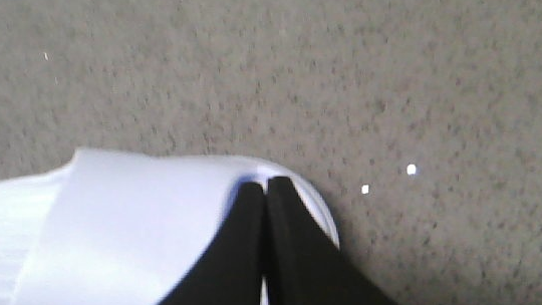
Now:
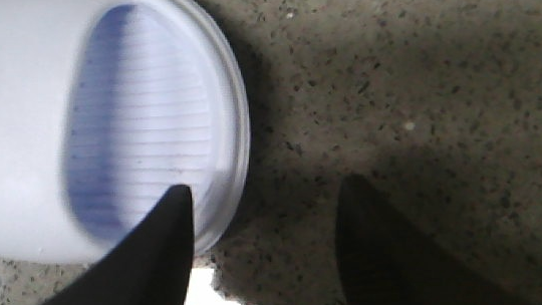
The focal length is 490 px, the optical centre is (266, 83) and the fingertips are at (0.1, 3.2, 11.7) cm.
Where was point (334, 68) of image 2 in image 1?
[402, 227]
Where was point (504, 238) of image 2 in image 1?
out of view
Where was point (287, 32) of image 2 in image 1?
[364, 201]
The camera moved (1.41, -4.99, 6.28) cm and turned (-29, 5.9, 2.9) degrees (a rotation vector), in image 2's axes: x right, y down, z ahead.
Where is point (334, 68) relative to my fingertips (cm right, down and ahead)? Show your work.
Match in image 1: (402, 227)
Lens distortion: small
With the camera's turn undone = (402, 227) rotated by (29, -5.9, -2.9) degrees = (347, -33)
Disparity in y = -33 - 68 = -101 px
Pixels from centre = -33 - 83 = -116 px
Depth = (focal length * move down - pixels from centre * move ahead) / disparity = (490 * (-4.99) - (-116) * 6.28) / (-101) = (-2445.1 - (-728.48)) / (-101) = -1716.62 / (-101) = 17.0 cm
Right of the camera = (x - centre x) * depth / focal length = (334 - 266) * 17.0 / 490 = 2.4 cm
Down from the camera = (y - centre y) * depth / focal length = (68 - 83) * 17.0 / 490 = -0.5 cm
Offset = (right, down, depth) - fingertips = (2.4, -0.5, 17.0) - (0.1, 3.2, 11.7) = (2.3, -3.7, 5.3) cm
Would closing now pinch that exact spot? no
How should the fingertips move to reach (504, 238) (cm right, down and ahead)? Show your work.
Match in image 1: out of view, so can't triangulate
Depth ≈ 14.5 cm
Right of the camera ≈ 6.9 cm
Down from the camera ≈ 4.5 cm
Offset = (right, down, depth) - fingertips = (6.9, 4.5, 14.5) - (0.1, 3.2, 11.7) = (6.8, 1.3, 2.8) cm
Would closing now pinch that exact spot? no
